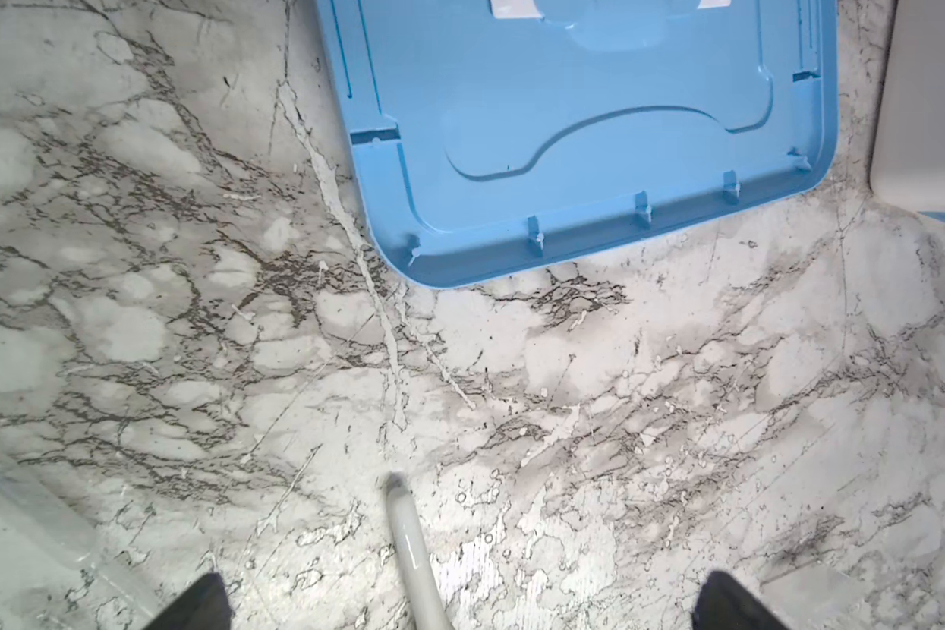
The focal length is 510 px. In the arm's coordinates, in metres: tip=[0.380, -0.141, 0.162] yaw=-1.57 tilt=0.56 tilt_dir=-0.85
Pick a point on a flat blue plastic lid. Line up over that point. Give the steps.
Flat blue plastic lid: at (577, 162)
Spot straight below the gripper: (308, 399)
Gap right in the image ~ 0.143 m
Gap up in the image ~ 0.108 m
Image right, in the arm's axes = (cos(yaw), sin(yaw)) = (cos(-1.57), sin(-1.57)) = (0.001, -1.000)
Image up, in the arm's axes = (-sin(yaw), cos(yaw)) = (1.000, 0.001)
Move = gap right * image right + gap up * image up = 0.143 * (0.001, -1.000) + 0.108 * (1.000, 0.001) = (0.108, -0.143) m
New position = tip + move = (0.380, -0.141) + (0.108, -0.143) = (0.488, -0.284) m
Length of the move = sqrt(0.108**2 + (-0.143)**2) = 0.179 m
Lined up already (within 0.02 m)? 0.179 >= 0.02, so no
